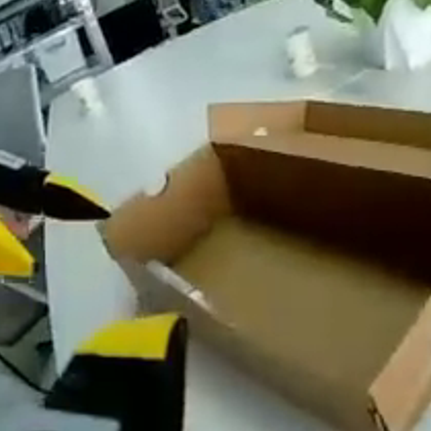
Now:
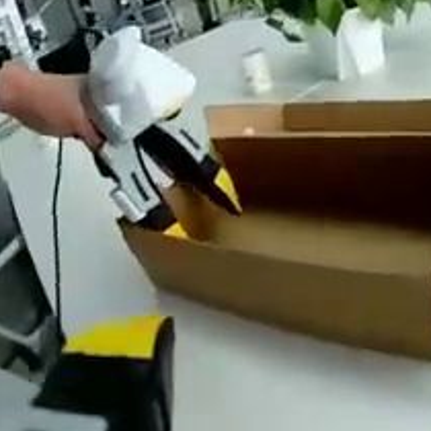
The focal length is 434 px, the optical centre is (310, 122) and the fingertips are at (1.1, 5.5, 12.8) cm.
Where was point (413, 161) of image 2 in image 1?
[416, 206]
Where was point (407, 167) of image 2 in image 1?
[412, 211]
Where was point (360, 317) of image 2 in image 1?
[307, 395]
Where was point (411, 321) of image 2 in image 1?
[357, 414]
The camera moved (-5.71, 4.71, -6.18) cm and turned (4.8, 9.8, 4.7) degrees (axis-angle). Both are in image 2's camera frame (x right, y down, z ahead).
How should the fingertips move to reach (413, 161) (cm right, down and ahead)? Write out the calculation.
In image 1: (416, 206)
Lens distortion: small
With the camera's turn undone = (416, 206) rotated by (-4.8, -9.8, -4.7) degrees = (349, 236)
Shift in y = 236 - 161 = 75 px
Pixels from centre = 236 - 122 = 114 px
Depth = (focal length * move down - pixels from centre * move ahead) / shift = (434 * 4.71 - 114 * (-6.18)) / 75 = (2044.14 - (-704.52)) / 75 = 2748.66 / 75 = 36.6 cm
Right of the camera: about 8.9 cm
Down from the camera: about 3.3 cm
Offset = (right, down, depth) - fingertips = (8.9, 3.3, 36.6) - (1.1, 5.5, 12.8) = (7.8, -2.2, 23.8) cm
Between the fingers? no
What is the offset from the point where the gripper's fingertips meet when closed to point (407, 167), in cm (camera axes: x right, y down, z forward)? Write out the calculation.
In image 1: (412, 211)
Lens distortion: small
With the camera's turn undone = (412, 211) rotated by (-4.8, -9.8, -4.7) degrees = (346, 241)
Shift in y = 241 - 167 = 74 px
Pixels from centre = 241 - 122 = 119 px
Depth = (focal length * move down - pixels from centre * move ahead) / shift = (434 * 4.71 - 119 * (-6.18)) / 74 = (2044.14 - (-735.42)) / 74 = 2779.56 / 74 = 37.6 cm
Right of the camera: about 8.6 cm
Down from the camera: about 3.9 cm
Offset = (right, down, depth) - fingertips = (8.6, 3.9, 37.6) - (1.1, 5.5, 12.8) = (7.5, -1.6, 24.8) cm
Between the fingers? no
